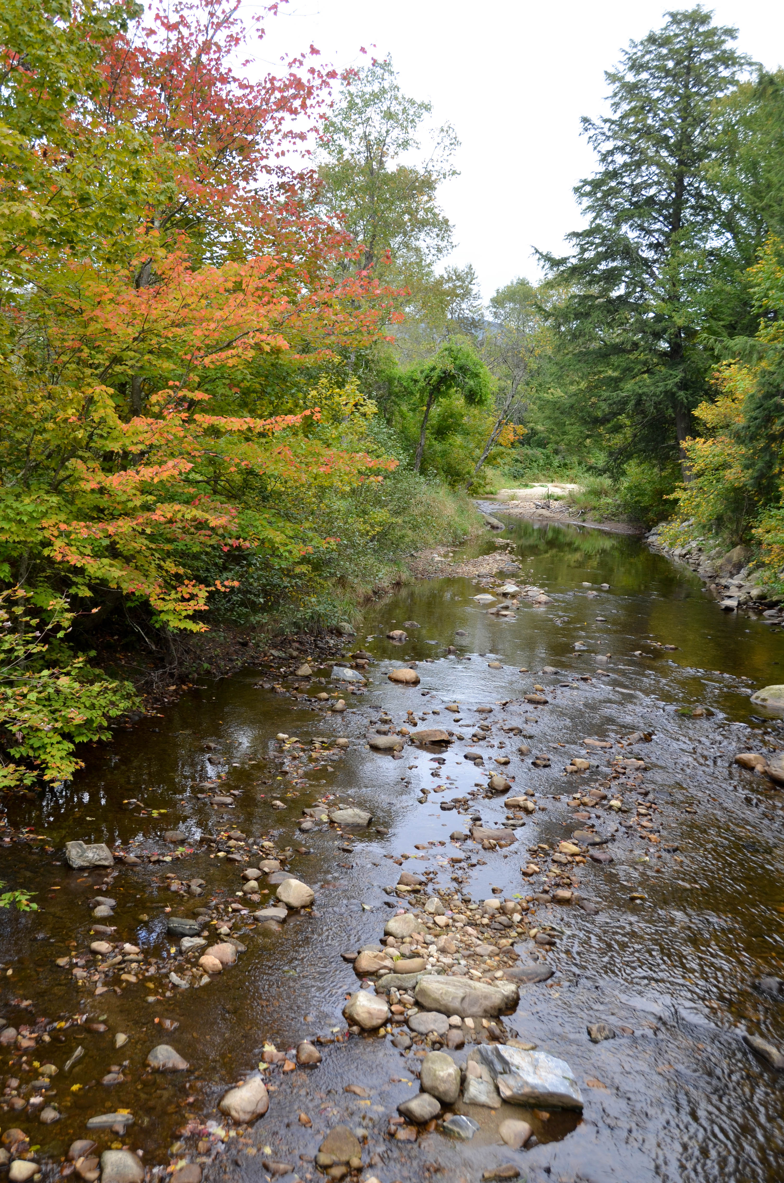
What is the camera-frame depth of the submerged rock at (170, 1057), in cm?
329.3
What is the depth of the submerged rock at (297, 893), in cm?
469.5
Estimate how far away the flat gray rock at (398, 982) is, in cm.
397.9
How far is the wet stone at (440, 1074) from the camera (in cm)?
327.1
